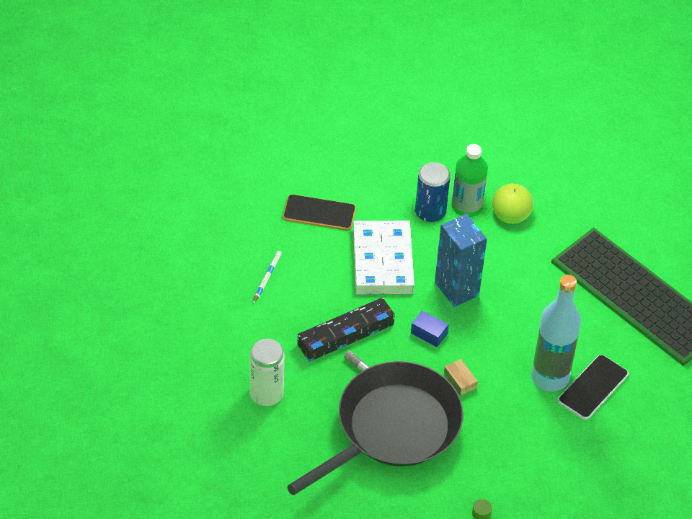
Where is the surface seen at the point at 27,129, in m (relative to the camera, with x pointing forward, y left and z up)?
(4.478, 0.684, 0.280)

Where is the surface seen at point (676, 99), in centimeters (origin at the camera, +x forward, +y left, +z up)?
(460.1, -73.0, 35.3)

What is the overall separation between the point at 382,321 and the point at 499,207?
1.233 ft

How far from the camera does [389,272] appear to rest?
4228 millimetres

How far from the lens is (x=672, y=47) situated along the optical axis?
15.434 feet

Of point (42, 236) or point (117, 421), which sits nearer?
point (117, 421)

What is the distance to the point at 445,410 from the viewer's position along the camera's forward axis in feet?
13.275

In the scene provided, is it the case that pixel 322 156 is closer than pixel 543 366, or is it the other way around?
pixel 543 366

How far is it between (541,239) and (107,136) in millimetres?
957

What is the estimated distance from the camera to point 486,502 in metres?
3.896

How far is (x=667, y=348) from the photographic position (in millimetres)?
4151

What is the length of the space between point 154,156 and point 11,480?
85.2 centimetres

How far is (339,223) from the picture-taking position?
170.58 inches

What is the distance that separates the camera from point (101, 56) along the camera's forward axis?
4.622 m

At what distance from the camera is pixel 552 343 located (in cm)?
397.5

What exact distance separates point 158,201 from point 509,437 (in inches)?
36.03

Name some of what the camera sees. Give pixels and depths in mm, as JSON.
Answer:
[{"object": "box", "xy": [345, 329], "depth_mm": 4122}]
